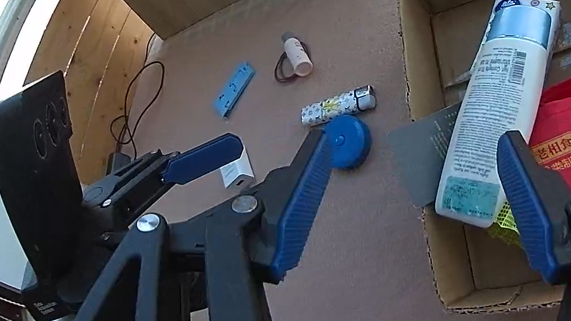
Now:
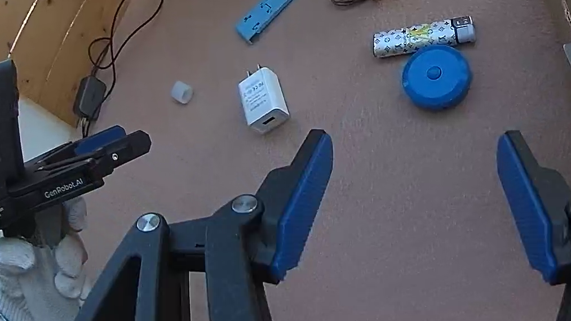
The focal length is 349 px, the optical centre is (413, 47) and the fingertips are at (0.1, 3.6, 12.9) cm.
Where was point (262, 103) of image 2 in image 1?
[232, 170]
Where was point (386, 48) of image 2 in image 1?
[310, 120]
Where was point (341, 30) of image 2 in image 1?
[283, 104]
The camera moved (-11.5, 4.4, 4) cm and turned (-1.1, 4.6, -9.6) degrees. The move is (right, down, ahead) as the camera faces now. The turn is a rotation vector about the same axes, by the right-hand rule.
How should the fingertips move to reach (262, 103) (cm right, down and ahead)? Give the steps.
Same point in image 1: (232, 170)
Lens distortion: too large to triangulate
Depth ≈ 26.4 cm
Right of the camera ≈ -12.3 cm
Down from the camera ≈ 4.6 cm
From the fingertips = (right, down, depth) − fingertips = (-12.3, 4.6, 26.4) − (0.1, 3.6, 12.9) = (-12.4, 1.0, 13.5) cm
Between the fingers? no
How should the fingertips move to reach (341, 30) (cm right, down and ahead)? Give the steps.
Same point in image 1: (283, 104)
Lens distortion: too large to triangulate
Depth ≈ 30.9 cm
Right of the camera = (x − centre x) × depth ÷ focal length = (341 − 413) × 30.9 ÷ 349 = -6.4 cm
Down from the camera = (y − centre y) × depth ÷ focal length = (30 − 47) × 30.9 ÷ 349 = -1.5 cm
From the fingertips = (right, down, depth) − fingertips = (-6.4, -1.5, 30.9) − (0.1, 3.6, 12.9) = (-6.5, -5.1, 18.0) cm
Between the fingers? no
